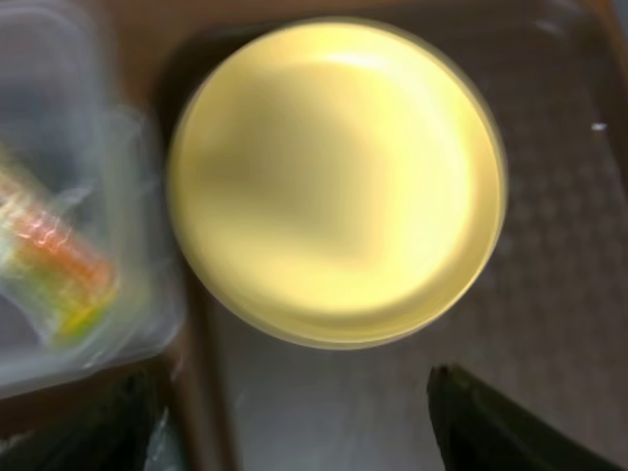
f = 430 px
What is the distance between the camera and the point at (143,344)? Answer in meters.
0.221
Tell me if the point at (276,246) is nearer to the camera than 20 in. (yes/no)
Yes.
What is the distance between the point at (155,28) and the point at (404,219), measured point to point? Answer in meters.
0.193
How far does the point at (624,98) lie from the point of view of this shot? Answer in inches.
11.6
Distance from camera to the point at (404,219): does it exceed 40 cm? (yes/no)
No.
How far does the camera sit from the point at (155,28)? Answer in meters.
0.256
